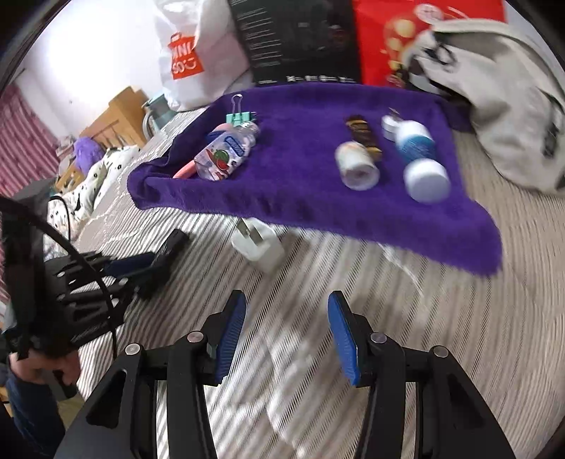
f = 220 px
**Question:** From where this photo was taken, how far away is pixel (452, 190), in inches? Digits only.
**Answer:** 4.8

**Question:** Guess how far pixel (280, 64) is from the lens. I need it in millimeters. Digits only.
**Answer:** 297

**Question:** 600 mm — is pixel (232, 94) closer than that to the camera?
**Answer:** yes

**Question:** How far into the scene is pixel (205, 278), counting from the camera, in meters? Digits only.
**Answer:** 0.171

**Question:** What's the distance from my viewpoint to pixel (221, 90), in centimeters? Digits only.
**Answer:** 34.8

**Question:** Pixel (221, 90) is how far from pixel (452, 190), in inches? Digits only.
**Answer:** 17.0

